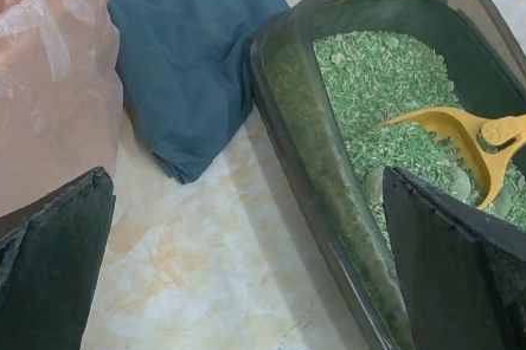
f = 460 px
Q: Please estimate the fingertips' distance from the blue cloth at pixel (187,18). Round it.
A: The gap is 0.31 metres.
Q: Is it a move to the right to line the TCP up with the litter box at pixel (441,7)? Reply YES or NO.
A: YES
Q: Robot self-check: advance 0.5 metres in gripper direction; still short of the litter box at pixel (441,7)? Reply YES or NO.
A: NO
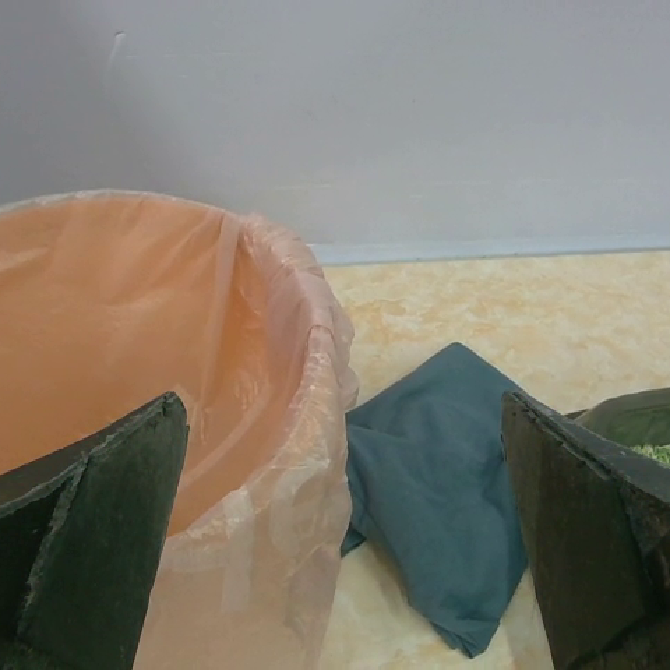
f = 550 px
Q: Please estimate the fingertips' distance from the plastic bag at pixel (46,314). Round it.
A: The gap is 0.27 metres.
